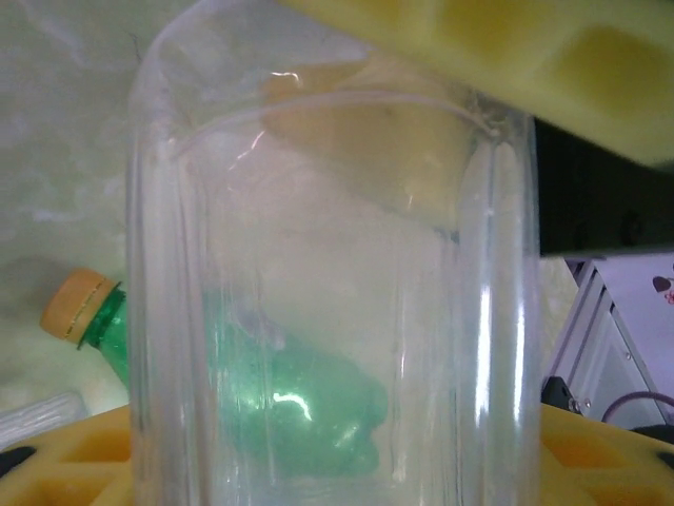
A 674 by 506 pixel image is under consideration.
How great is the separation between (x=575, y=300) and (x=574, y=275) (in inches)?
2.11

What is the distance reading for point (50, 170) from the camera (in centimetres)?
19.6

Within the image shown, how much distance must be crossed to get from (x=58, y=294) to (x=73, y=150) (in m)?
0.08

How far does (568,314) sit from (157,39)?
0.50m

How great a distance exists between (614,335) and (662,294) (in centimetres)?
7.9

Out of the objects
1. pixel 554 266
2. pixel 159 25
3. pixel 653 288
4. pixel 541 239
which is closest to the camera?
pixel 541 239

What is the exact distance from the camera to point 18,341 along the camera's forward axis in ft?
0.57

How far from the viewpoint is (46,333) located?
0.18 meters

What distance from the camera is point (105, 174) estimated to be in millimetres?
211

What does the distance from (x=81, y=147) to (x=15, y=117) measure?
1.12 inches

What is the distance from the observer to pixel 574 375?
46.7cm

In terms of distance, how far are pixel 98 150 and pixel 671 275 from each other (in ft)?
2.08

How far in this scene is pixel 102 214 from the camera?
0.21 metres

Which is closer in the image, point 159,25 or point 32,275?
point 32,275

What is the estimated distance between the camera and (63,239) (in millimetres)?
193

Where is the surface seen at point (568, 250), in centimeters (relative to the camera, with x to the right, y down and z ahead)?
(5.4, -0.1, 9.6)

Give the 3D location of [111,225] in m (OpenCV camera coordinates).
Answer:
(-0.114, -0.014, 0.207)

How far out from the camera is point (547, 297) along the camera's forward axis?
1.545 ft

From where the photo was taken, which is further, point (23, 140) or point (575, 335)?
point (575, 335)

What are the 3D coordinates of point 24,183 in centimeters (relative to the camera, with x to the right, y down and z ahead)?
(-14.4, -3.2, 18.9)

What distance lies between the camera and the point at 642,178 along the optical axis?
2.89 inches

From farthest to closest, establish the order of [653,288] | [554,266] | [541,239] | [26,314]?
1. [653,288]
2. [554,266]
3. [26,314]
4. [541,239]

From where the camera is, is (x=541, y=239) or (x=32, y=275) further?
(x=32, y=275)
